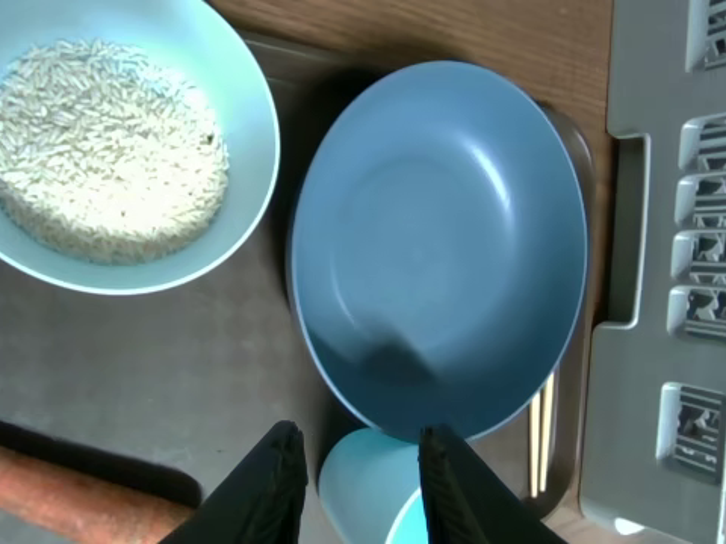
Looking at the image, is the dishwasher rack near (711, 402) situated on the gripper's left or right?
Right, no doubt.
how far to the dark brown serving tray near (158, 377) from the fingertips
About 166 mm straight-line.
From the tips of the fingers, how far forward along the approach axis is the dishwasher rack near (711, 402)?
Approximately 189 mm.
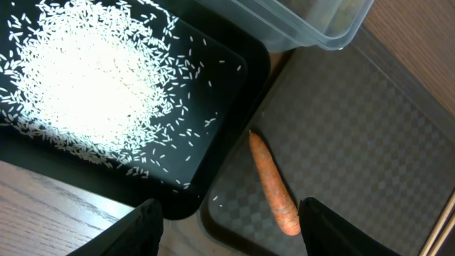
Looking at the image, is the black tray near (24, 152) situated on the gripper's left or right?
Left, no doubt.
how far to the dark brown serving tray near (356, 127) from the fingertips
About 263 mm straight-line.
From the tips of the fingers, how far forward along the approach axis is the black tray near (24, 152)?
Approximately 102 mm.
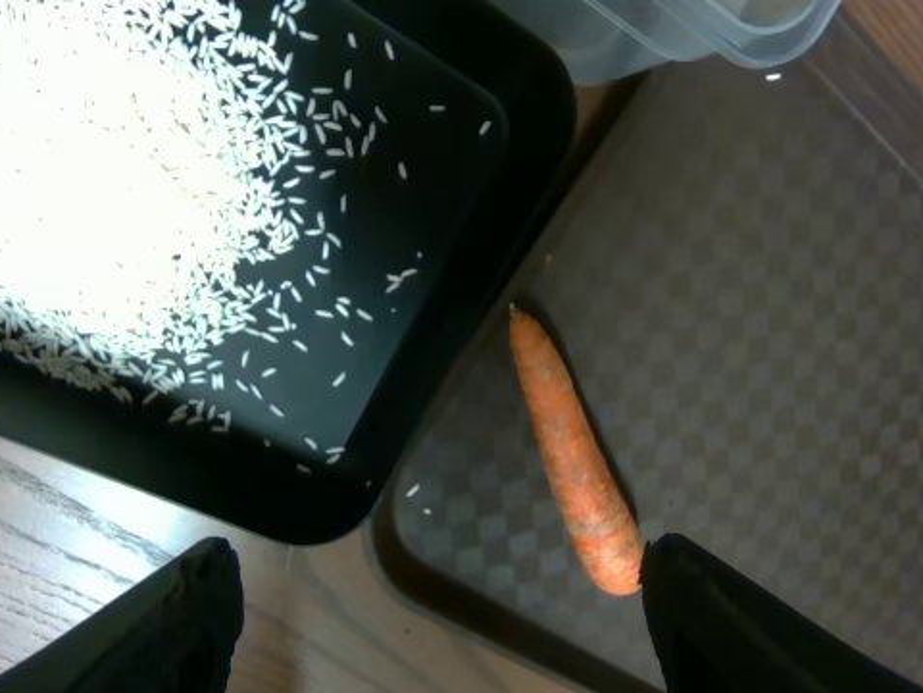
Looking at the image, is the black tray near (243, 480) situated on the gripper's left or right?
Left, no doubt.
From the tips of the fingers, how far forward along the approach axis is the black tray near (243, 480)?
Approximately 116 mm.
